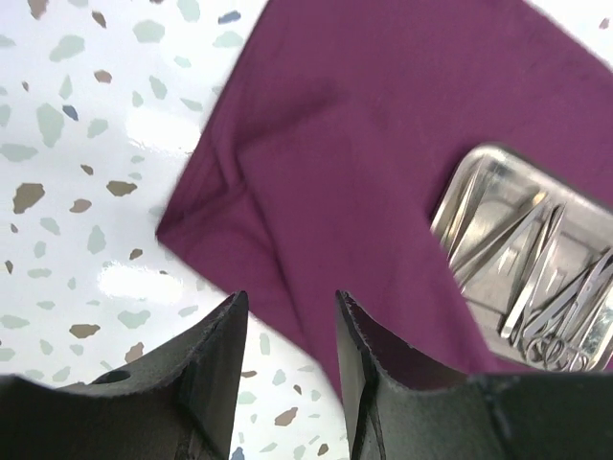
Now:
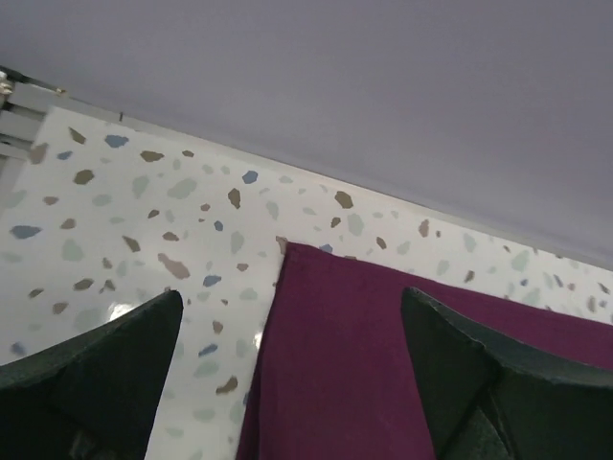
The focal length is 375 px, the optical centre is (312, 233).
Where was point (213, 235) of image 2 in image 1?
out of view
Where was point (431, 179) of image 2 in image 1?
out of view
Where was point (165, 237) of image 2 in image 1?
out of view
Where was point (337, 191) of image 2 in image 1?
out of view
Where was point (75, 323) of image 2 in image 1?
out of view
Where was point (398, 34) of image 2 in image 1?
out of view
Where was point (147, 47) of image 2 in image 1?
out of view
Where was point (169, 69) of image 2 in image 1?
out of view
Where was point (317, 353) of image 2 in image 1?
[360, 43]
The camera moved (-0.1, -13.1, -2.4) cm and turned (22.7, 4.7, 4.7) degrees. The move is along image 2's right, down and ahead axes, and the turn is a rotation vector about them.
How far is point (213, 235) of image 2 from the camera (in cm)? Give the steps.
Match in image 1: out of view, so can't triangulate
Estimated depth ≈ 33.2 cm
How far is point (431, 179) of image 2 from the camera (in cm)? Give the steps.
Match in image 1: out of view, so can't triangulate
Estimated depth ≈ 35.5 cm
